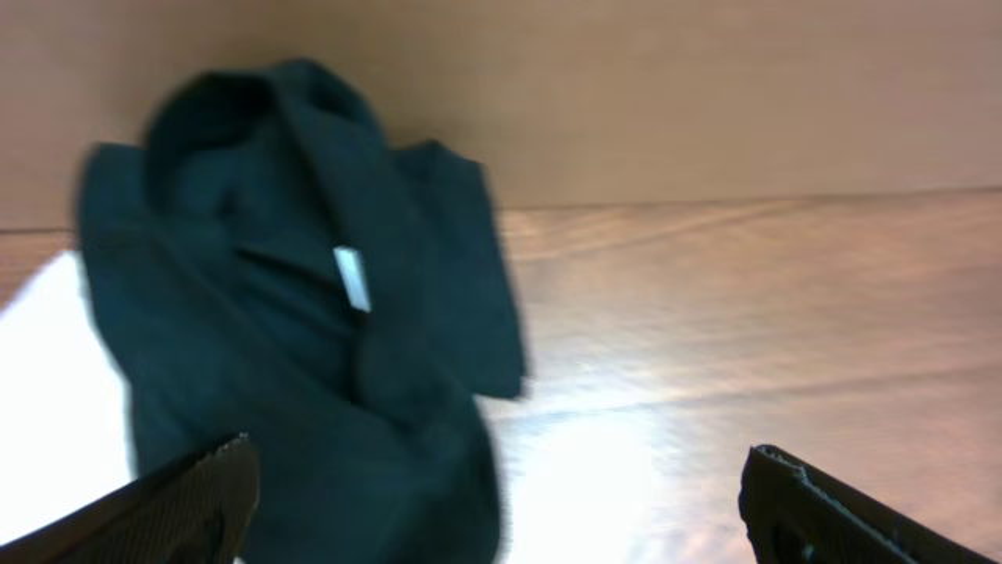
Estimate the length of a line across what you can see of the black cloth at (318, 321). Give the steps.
Physical size ~ 19.1 cm
Edge pixels: (113, 352), (510, 293)
Apparent size = sqrt((510 - 113)**2 + (352 - 293)**2) = 401 px
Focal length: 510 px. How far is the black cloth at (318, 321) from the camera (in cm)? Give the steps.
Distance = focal length * physical size / apparent size = 510 * 19.1 / 401 = 24.3 cm
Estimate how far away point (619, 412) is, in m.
0.375
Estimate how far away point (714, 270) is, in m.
0.424
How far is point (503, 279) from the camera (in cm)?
29.2
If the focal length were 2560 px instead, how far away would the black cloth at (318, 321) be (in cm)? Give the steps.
Distance = focal length * physical size / apparent size = 2560 * 19.1 / 401 = 121.9 cm
